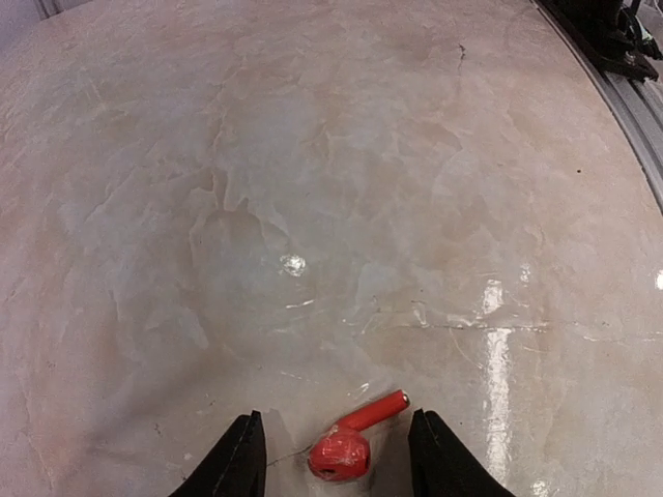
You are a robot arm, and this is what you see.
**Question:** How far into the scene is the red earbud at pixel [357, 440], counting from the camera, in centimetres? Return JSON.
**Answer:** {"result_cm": 9}

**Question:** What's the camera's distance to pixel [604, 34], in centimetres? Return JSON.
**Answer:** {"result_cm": 20}

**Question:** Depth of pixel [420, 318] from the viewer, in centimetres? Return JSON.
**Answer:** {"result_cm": 12}

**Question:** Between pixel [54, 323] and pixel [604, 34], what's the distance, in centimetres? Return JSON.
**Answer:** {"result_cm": 40}

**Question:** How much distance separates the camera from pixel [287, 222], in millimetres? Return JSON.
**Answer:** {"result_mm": 138}

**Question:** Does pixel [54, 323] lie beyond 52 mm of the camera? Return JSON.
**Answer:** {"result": true}

